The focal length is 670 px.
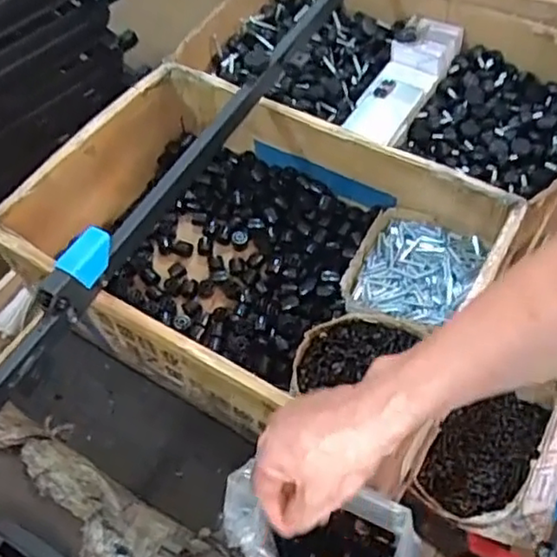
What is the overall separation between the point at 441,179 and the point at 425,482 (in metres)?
0.338

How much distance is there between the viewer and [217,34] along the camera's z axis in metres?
1.107

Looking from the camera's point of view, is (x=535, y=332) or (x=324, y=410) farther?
(x=324, y=410)

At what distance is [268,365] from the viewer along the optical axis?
30.56 inches

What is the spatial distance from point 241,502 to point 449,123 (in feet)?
2.098

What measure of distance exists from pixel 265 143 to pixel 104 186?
0.228m

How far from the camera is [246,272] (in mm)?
903

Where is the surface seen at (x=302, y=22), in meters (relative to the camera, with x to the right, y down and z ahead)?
(0.032, -0.341, 0.874)

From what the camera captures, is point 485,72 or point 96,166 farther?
point 485,72

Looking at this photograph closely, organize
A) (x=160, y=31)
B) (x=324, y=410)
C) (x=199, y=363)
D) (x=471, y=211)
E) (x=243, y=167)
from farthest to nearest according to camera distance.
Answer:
(x=160, y=31)
(x=243, y=167)
(x=471, y=211)
(x=199, y=363)
(x=324, y=410)

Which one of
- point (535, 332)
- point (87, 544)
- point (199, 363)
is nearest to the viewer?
point (535, 332)

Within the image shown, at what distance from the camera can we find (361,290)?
0.807m

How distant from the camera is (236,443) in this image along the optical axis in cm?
79.9

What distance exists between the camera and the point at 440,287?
0.787 metres

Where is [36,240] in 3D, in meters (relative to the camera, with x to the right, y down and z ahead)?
(-0.299, -0.048, 0.835)

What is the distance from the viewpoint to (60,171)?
32.54 inches

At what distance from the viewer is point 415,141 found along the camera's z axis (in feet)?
3.185

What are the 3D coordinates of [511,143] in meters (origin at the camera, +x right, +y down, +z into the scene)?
(0.334, -0.193, 0.936)

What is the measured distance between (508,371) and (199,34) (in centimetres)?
80.3

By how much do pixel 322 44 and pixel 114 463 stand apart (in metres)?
0.732

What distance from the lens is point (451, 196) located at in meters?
0.784

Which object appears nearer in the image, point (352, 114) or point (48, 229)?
point (48, 229)

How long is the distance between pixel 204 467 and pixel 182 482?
3.0cm
